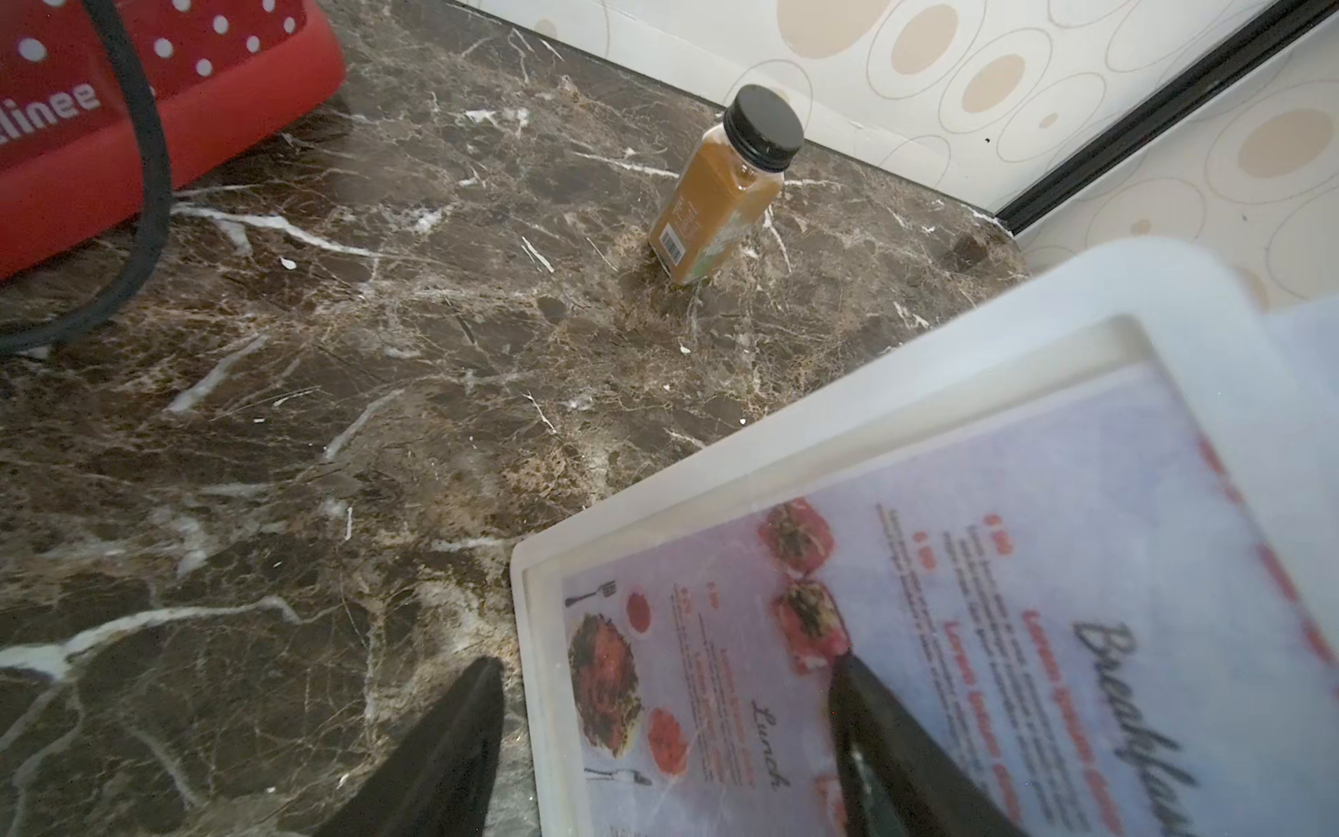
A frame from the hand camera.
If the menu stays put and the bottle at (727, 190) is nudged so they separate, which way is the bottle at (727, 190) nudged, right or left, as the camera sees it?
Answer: left
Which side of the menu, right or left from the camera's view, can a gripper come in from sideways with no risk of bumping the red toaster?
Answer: right
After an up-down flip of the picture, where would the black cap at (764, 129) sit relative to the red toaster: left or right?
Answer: right
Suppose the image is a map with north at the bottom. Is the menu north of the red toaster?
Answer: yes
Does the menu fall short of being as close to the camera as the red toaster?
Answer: no
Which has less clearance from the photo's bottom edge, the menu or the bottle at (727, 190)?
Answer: the menu
